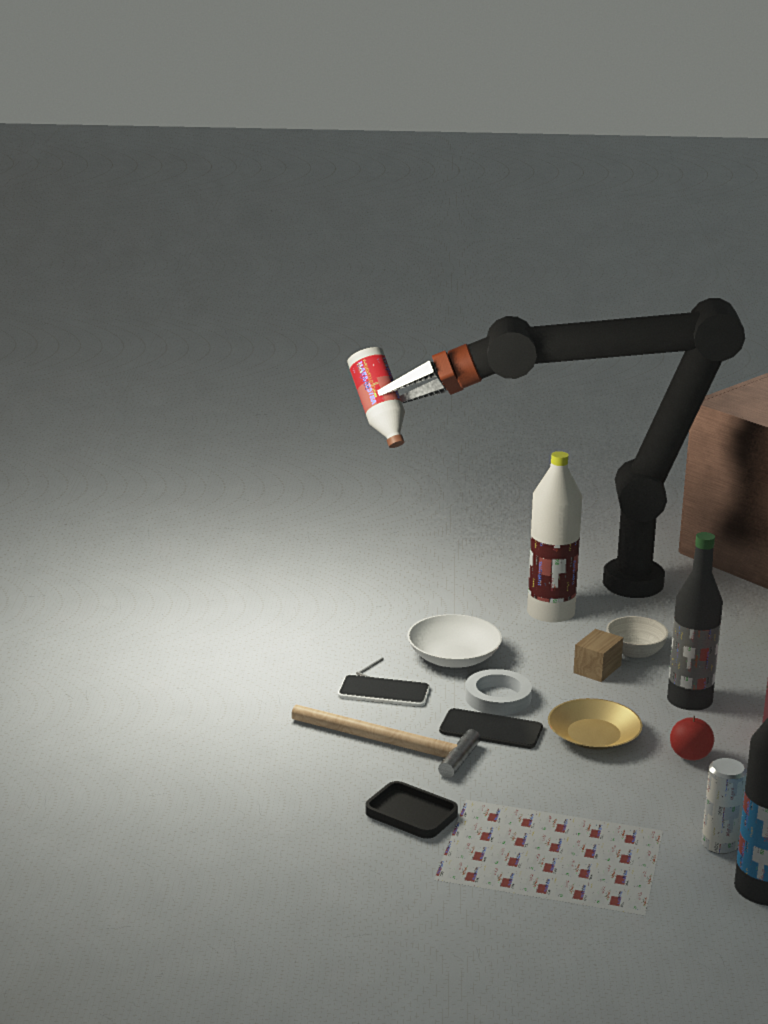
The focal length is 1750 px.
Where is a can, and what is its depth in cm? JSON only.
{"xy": [724, 805], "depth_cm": 248.1}
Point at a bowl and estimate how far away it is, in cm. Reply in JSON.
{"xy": [454, 640], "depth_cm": 308.9}
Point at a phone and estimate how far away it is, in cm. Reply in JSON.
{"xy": [384, 690], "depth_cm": 292.1}
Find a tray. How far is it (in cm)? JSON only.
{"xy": [411, 809], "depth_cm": 260.8}
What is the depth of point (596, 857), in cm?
250.7
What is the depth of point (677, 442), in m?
3.158
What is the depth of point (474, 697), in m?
2.877
